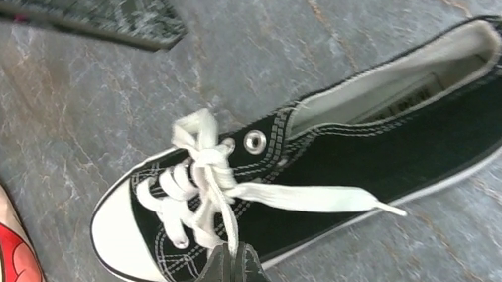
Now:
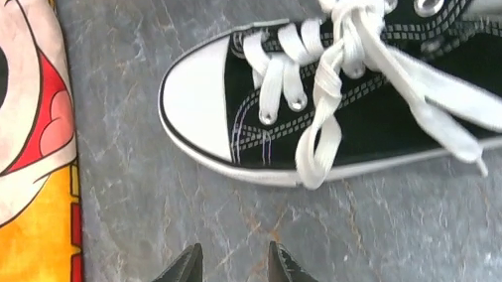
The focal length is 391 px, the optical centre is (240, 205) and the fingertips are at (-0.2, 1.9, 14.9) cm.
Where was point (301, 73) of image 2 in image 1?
[190, 205]
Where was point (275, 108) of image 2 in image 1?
[183, 236]
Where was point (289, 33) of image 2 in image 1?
[166, 179]
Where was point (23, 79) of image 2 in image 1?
out of view
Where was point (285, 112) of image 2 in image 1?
[193, 236]
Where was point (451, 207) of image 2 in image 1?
[367, 267]
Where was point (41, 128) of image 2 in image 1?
out of view
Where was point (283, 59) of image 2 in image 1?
[170, 200]
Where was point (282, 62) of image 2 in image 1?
[171, 202]
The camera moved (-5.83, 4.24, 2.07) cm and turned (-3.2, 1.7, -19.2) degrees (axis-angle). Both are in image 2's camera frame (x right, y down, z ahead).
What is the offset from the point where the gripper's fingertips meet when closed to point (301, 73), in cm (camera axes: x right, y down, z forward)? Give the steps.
Same point in image 1: (190, 205)
Lens distortion: small
Corrected for the turn = (190, 205) rotated by (3.2, -1.7, 19.2) degrees = (185, 165)
Shift in x = 185 - 301 = -116 px
Pixels from centre = 185 - 240 = -55 px
Depth = (focal length · move right - pixels from centre · move ahead) / shift = (391 · (-5.83) - (-55) · 2.07) / (-116) = (-2279.53 - (-113.85)) / (-116) = -2165.68 / (-116) = 18.7 cm
Right of the camera = (x - centre x) · depth / focal length = (301 - 240) · 18.7 / 391 = 2.9 cm
Down from the camera = (y - centre y) · depth / focal length = (73 - 205) · 18.7 / 391 = -6.3 cm
Offset = (right, down, depth) - fingertips = (2.9, -6.3, 18.7) - (-0.2, 1.9, 14.9) = (3.1, -8.2, 3.8) cm
Between the fingers? no
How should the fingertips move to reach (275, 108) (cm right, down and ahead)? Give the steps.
Same point in image 1: (183, 236)
Lens distortion: small
Corrected for the turn = (183, 236) rotated by (3.2, -1.7, 19.2) degrees = (168, 192)
Shift in x = 168 - 275 = -107 px
Pixels from centre = 168 - 240 = -72 px
Depth = (focal length · move right - pixels from centre · move ahead) / shift = (391 · (-5.83) - (-72) · 2.07) / (-107) = (-2279.53 - (-149.04)) / (-107) = -2130.49 / (-107) = 19.9 cm
Right of the camera = (x - centre x) · depth / focal length = (275 - 240) · 19.9 / 391 = 1.8 cm
Down from the camera = (y - centre y) · depth / focal length = (108 - 205) · 19.9 / 391 = -4.9 cm
Offset = (right, down, depth) - fingertips = (1.8, -4.9, 19.9) - (-0.2, 1.9, 14.9) = (2.0, -6.8, 5.0) cm
Between the fingers? no
